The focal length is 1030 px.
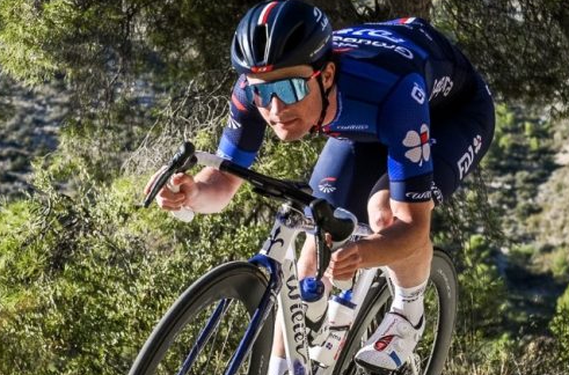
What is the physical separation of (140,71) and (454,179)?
25.9 ft

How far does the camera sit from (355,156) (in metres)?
3.96

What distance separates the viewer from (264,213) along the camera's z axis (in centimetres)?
1101

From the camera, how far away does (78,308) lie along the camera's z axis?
1041 cm

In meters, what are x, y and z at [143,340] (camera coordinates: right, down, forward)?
(-1.34, 1.46, 9.73)

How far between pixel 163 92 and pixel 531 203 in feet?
190

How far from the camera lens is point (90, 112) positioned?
11327 millimetres

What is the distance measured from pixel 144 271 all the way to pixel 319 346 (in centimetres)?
649

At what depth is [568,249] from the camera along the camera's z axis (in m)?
63.8

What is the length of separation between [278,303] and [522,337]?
7.84 metres

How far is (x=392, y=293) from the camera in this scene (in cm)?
419

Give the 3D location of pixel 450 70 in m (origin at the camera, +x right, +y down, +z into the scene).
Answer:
(0.65, -0.46, 4.07)

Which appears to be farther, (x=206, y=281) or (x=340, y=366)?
(x=340, y=366)

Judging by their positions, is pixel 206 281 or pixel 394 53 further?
pixel 394 53

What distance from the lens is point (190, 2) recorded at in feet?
33.9

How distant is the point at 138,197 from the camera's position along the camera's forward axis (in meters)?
9.85

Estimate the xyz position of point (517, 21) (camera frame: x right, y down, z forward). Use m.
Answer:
(2.62, -1.87, 11.64)

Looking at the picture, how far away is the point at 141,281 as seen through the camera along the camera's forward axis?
33.2 feet

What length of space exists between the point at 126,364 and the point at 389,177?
23.7ft

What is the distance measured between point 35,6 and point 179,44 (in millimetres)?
2088

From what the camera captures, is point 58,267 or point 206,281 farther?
point 58,267

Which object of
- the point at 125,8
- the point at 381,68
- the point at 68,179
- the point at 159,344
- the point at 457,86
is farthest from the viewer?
the point at 68,179

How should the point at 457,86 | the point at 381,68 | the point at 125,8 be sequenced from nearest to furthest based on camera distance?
1. the point at 381,68
2. the point at 457,86
3. the point at 125,8
